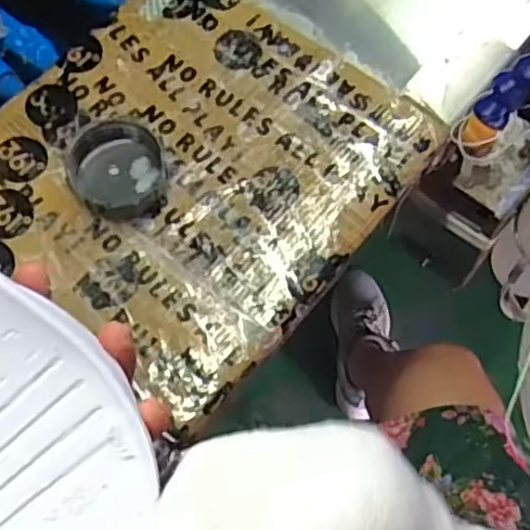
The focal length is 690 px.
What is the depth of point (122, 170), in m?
0.432
